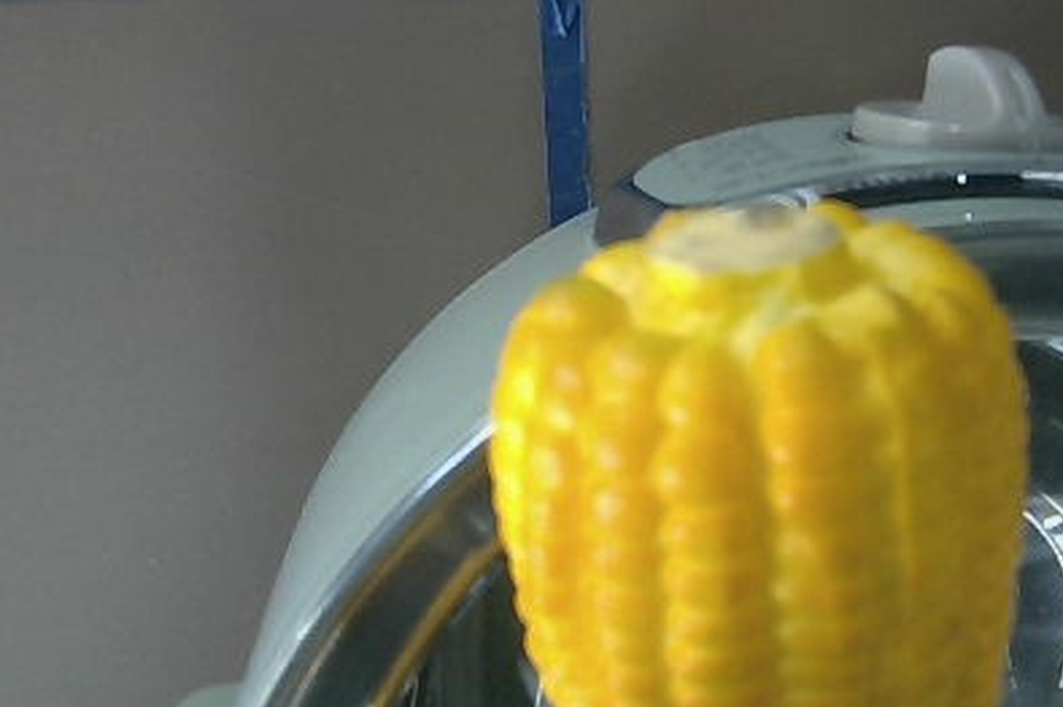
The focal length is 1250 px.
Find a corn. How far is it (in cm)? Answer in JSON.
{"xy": [756, 443], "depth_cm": 10.9}
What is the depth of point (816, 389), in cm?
11.0
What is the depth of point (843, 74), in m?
0.296
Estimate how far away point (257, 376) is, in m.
0.291
